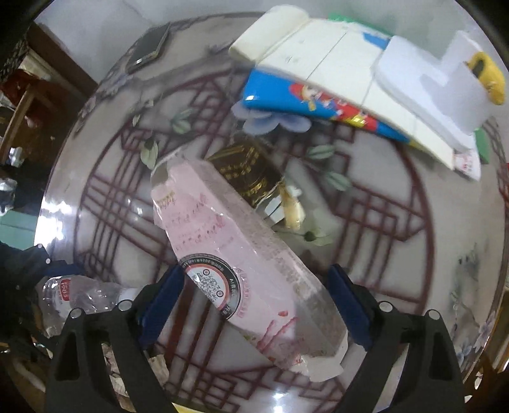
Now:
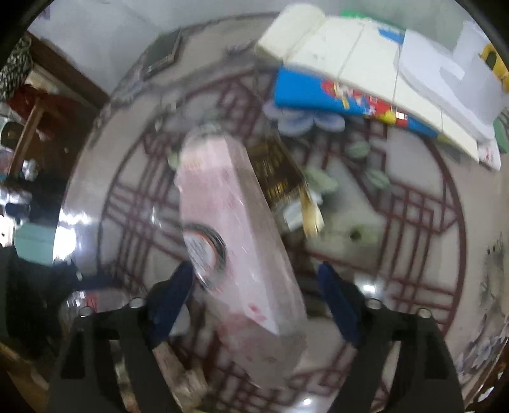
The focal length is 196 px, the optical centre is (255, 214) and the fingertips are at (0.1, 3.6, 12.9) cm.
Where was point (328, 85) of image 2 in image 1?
[297, 88]
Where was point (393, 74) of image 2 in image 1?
[367, 79]
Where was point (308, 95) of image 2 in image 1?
[276, 97]
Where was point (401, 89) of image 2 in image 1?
[373, 93]
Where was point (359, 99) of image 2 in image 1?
[327, 102]
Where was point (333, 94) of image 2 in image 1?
[300, 96]
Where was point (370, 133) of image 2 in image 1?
[335, 136]
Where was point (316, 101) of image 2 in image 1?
[283, 103]
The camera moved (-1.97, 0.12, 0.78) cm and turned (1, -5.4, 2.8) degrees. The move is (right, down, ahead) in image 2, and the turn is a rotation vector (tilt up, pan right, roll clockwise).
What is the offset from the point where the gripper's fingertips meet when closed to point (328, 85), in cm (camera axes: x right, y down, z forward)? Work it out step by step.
Match in image 1: (297, 88)
Lens distortion: too large to triangulate
Depth: about 14.3 cm
Right of the camera: about 6.8 cm
Down from the camera: about -11.9 cm
Offset = (right, down, depth) - fingertips = (6.8, -11.9, 14.3) - (0.1, 3.6, 12.9) = (6.7, -15.5, 1.4) cm
Between the fingers? no
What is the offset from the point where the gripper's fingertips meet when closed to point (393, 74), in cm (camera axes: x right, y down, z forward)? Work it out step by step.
Match in image 1: (367, 79)
Lens distortion: too large to triangulate
Depth: about 12.1 cm
Right of the camera: about 13.9 cm
Down from the camera: about -14.2 cm
Offset = (right, down, depth) - fingertips = (13.9, -14.2, 12.1) - (0.1, 3.6, 12.9) = (13.8, -17.8, -0.8) cm
Between the fingers? no
